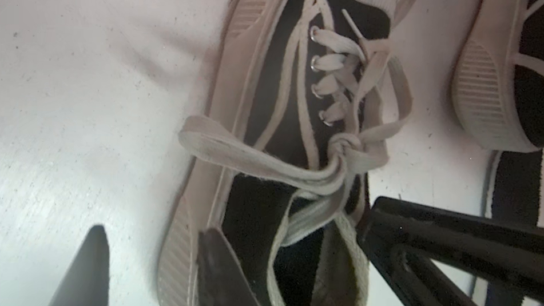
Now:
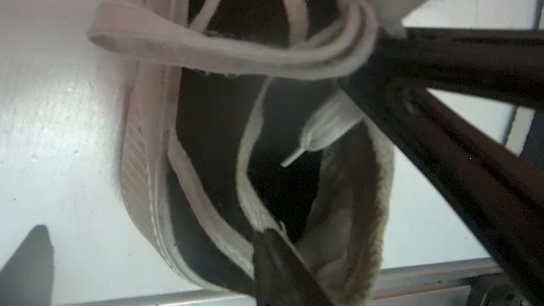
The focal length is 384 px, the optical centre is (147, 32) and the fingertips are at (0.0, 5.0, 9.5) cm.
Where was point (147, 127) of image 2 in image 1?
[194, 224]
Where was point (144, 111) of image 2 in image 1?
[192, 212]
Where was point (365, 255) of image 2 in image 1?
out of view
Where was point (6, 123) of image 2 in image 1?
[91, 197]
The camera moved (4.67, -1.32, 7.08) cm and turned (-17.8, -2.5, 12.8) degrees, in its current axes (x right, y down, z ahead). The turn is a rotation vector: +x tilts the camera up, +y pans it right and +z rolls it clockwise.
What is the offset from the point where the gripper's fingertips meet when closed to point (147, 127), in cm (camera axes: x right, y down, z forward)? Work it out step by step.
Same point in image 1: (194, 224)
Lens distortion: small
With the camera's turn undone = (194, 224) rotated by (17.8, 2.5, -12.8) degrees = (231, 78)
Parallax in x = 231 - 147 = 84 px
Pixels from centre = 231 - 147 = 84 px
Depth = (focal length * move right - pixels from centre * move ahead) / parallax = (384 * 4.67 - 84 * 7.08) / 84 = (1793.28 - 594.72) / 84 = 1198.56 / 84 = 14.3 cm
Right of the camera ~ 0.0 cm
Down from the camera ~ 3.3 cm
Offset = (right, down, depth) - fingertips = (0.0, 3.3, 14.3) - (0.0, 5.0, 9.5) = (0.0, -1.7, 4.8) cm
Between the fingers? no
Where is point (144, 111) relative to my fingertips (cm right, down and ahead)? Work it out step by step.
Same point in image 1: (192, 212)
Lens distortion: small
With the camera's turn undone = (192, 212) rotated by (17.8, 2.5, -12.8) degrees = (228, 68)
Parallax in x = 228 - 144 = 84 px
Pixels from centre = 228 - 147 = 81 px
Depth = (focal length * move right - pixels from centre * move ahead) / parallax = (384 * 4.67 - 81 * 7.08) / 84 = (1793.28 - 573.48) / 84 = 1219.8 / 84 = 14.5 cm
Right of the camera ~ -0.1 cm
Down from the camera ~ 2.8 cm
Offset = (right, down, depth) - fingertips = (-0.1, 2.8, 14.5) - (0.0, 5.0, 9.5) = (-0.1, -2.2, 5.0) cm
Between the fingers? no
